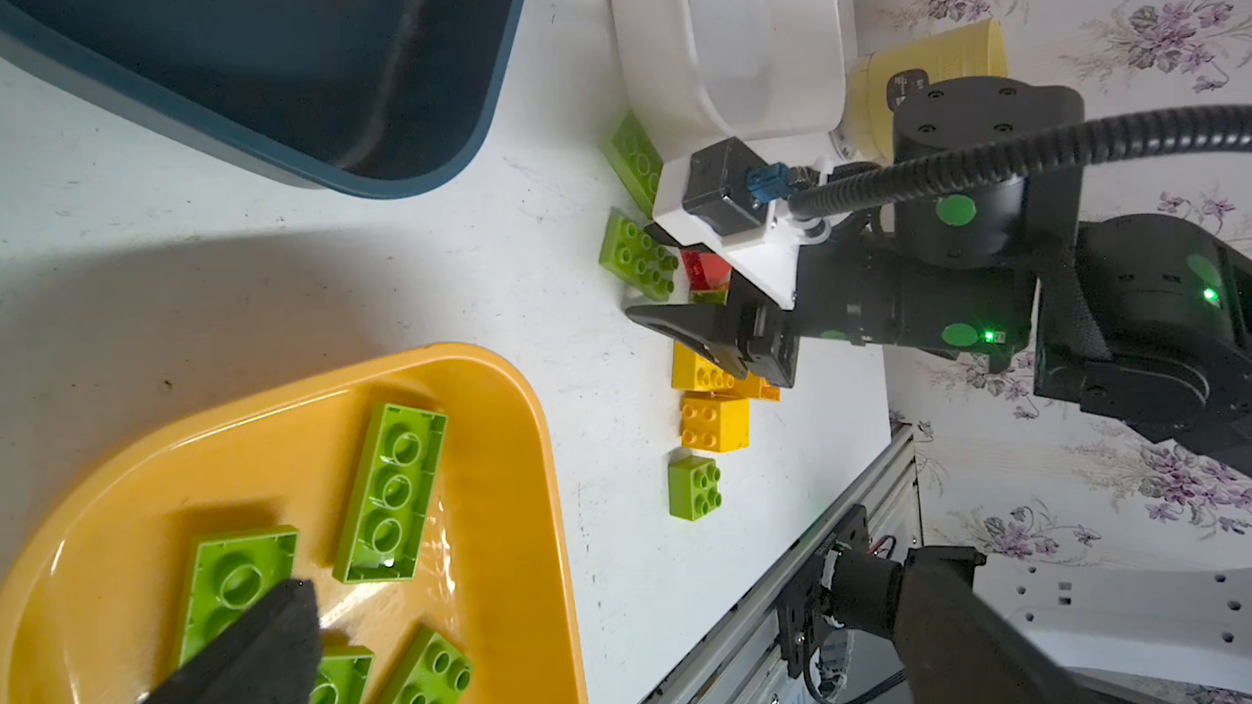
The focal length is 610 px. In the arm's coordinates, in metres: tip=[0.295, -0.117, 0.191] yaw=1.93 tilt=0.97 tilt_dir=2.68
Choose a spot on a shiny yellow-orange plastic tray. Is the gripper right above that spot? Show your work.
Shiny yellow-orange plastic tray: pixel (248, 466)
Where the gripper would land: (238, 463)
Gap right in the image: about 0.004 m
Gap up in the image: about -0.001 m
Image right, in the arm's axes = (cos(yaw), sin(yaw)) = (cos(1.93), sin(1.93)) = (-0.352, 0.936)
Image up, in the arm's axes = (-sin(yaw), cos(yaw)) = (-0.936, -0.352)
Move = gap right * image right + gap up * image up = 0.004 * (-0.352, 0.936) + (-0.001) * (-0.936, -0.352) = (0.000, 0.004) m
New position = tip + move = (0.295, -0.117) + (0.000, 0.004) = (0.295, -0.113) m
Distance to move = sqrt(0.000^2 + 0.004^2) = 0.004 m
Lined up (within 0.02 m)? 0.004 < 0.02, so yes
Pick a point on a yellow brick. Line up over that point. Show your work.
Yellow brick: pixel (714, 417)
Where the gripper would land: (238, 463)
Gap right in the image: about 0.283 m
Gap up in the image: about -0.006 m (measured in the arm's xy plane; from this camera angle, the point appears above the landing spot)
Image right, in the arm's axes = (cos(yaw), sin(yaw)) = (cos(1.93), sin(1.93)) = (-0.352, 0.936)
Image up, in the arm's axes = (-sin(yaw), cos(yaw)) = (-0.936, -0.352)
Move = gap right * image right + gap up * image up = 0.283 * (-0.352, 0.936) + (-0.006) * (-0.936, -0.352) = (-0.094, 0.267) m
New position = tip + move = (0.295, -0.117) + (-0.094, 0.267) = (0.201, 0.150) m
Distance to move = sqrt((-0.094)^2 + 0.267^2) = 0.283 m
Lined up before moving (within 0.02 m)? 0.283 >= 0.02, so no
